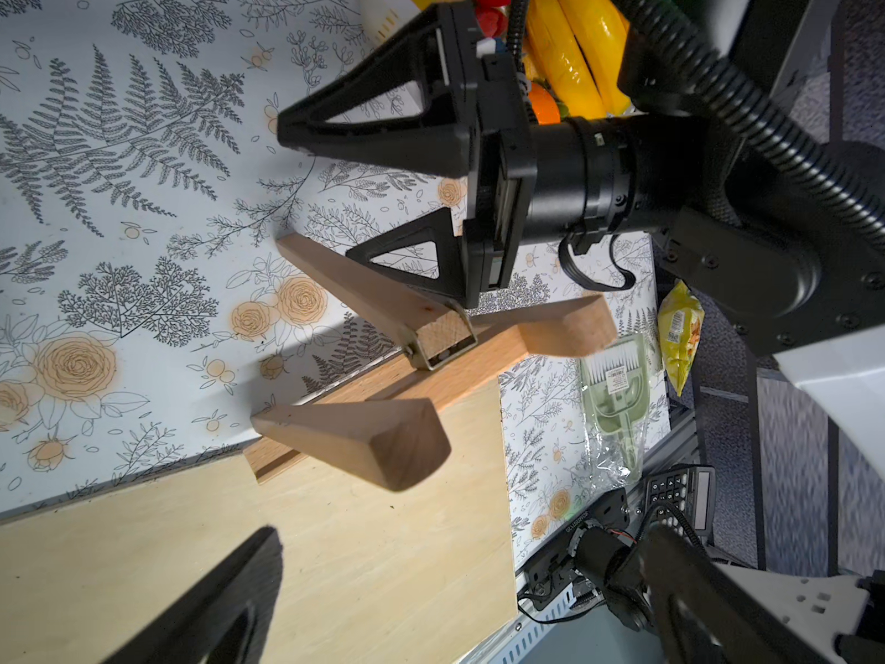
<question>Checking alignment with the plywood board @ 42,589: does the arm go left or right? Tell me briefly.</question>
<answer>Confirmed: left.</answer>
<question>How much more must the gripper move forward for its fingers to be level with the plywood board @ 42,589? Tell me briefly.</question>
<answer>Looks like 8.4 centimetres.</answer>
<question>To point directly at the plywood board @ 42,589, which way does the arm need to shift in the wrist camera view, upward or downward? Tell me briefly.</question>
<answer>It's down.</answer>
